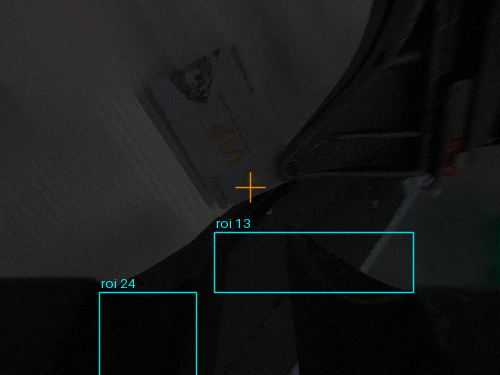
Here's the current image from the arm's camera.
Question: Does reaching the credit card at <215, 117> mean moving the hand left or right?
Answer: left

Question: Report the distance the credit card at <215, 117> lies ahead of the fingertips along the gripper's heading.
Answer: 6.0 cm

